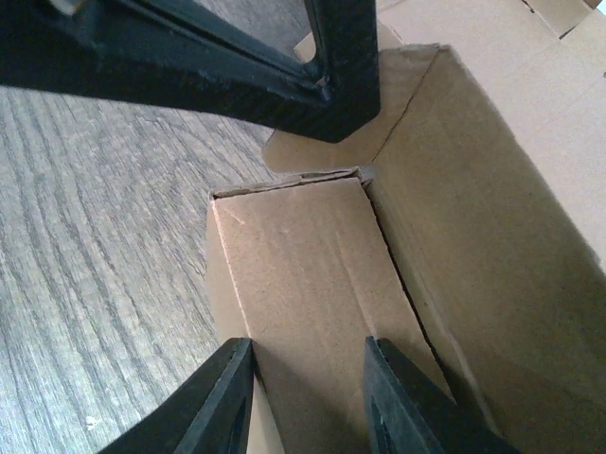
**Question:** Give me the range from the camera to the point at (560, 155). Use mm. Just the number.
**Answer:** 260

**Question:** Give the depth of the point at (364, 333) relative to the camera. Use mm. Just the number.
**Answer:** 99

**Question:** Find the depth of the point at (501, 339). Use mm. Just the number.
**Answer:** 85

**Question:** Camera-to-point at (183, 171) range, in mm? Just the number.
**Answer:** 214

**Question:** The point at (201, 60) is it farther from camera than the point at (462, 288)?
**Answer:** no

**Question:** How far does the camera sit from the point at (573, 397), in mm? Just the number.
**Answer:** 73

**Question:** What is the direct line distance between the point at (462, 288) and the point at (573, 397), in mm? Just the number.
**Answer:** 30

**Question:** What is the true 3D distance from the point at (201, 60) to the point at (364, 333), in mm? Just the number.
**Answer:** 76

